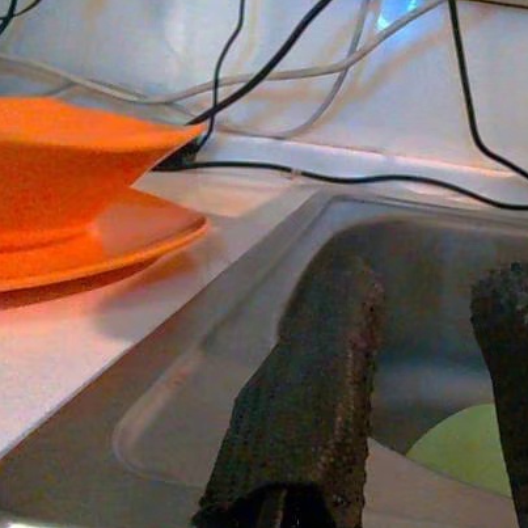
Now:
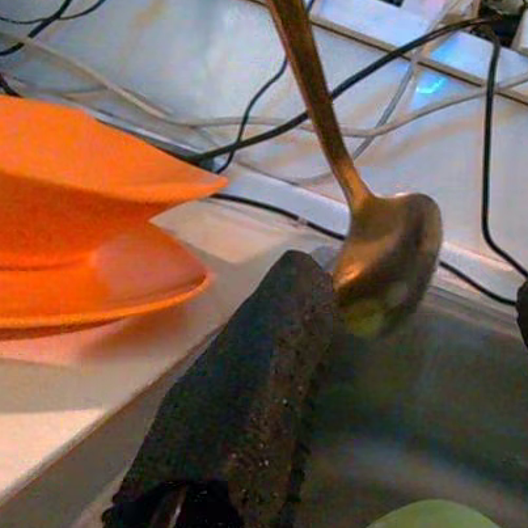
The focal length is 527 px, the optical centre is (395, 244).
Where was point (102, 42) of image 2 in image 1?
[58, 39]
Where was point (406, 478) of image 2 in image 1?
[450, 392]
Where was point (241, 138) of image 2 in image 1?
[217, 102]
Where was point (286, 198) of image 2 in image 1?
[275, 153]
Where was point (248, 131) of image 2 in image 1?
[222, 94]
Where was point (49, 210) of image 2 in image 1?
[31, 174]
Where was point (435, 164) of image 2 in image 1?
[414, 85]
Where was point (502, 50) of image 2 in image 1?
out of view
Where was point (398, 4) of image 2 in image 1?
out of view
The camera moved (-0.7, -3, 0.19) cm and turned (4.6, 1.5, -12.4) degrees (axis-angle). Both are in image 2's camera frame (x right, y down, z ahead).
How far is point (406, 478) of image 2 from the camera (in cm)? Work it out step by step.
Match in image 1: (450, 392)
Lens distortion: small
Without the rotation = (450, 392) rotated by (-4.6, -1.5, 12.4) degrees = (399, 445)
Disparity in y = 445 - 478 = -33 px
Pixels from centre = 445 - 244 = 201 px
Depth = (focal length * move down - pixels from centre * move ahead) / disparity = (527 * (-3) - 201 * 0.19) / (-33) = (-1581 - 38.19) / (-33) = -1619.19 / (-33) = 49.1 cm
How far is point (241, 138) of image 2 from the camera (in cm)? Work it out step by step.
Match in image 1: (217, 102)
Lens distortion: small
Without the rotation = (217, 102) rotated by (-4.6, -1.5, 12.4) degrees = (235, 110)
Disparity in y = 110 - 138 = -28 px
Pixels from centre = 110 - 244 = -134 px
Depth = (focal length * move down - pixels from centre * move ahead) / disparity = (527 * (-3) - (-134) * 0.19) / (-28) = (-1581 - (-25.46)) / (-28) = -1555.54 / (-28) = 55.6 cm
